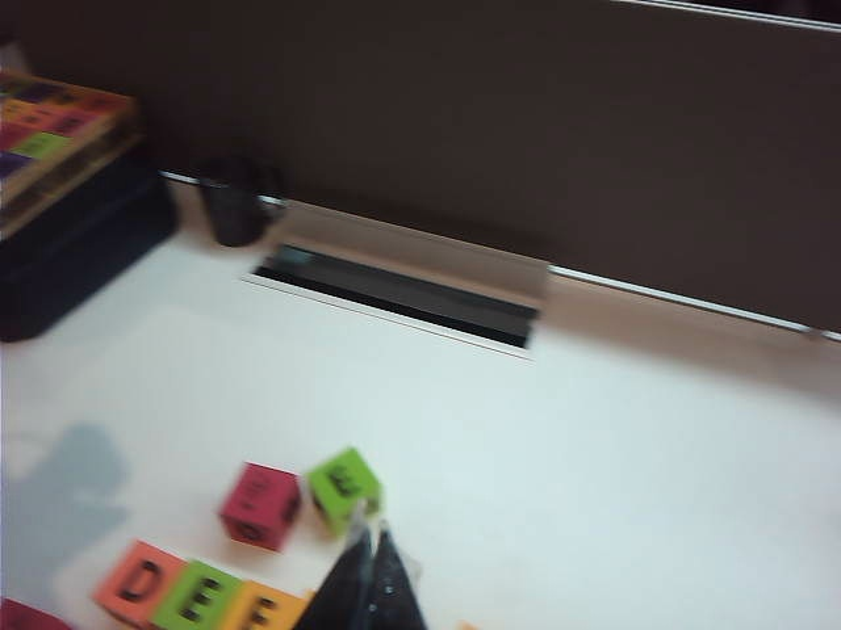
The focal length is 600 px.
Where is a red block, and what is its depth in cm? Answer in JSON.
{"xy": [258, 512], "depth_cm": 50.4}
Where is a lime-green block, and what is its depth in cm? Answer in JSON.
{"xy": [343, 479], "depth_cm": 52.7}
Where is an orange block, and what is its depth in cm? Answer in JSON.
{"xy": [141, 578], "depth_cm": 46.4}
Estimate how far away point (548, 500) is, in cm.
57.0
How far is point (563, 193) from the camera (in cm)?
68.5
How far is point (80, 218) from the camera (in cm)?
70.8
